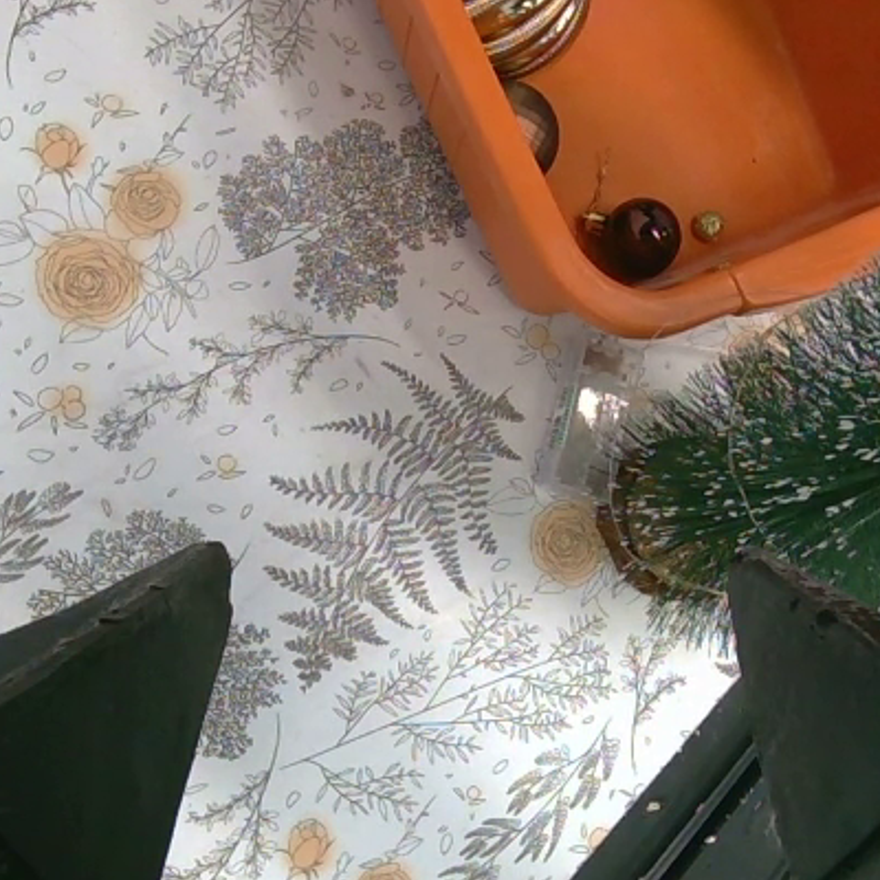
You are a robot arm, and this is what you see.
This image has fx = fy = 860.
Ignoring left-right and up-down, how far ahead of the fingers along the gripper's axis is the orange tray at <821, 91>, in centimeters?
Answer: about 37.5 centimeters
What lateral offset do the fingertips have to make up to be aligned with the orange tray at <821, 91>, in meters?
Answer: 0.184 meters to the right
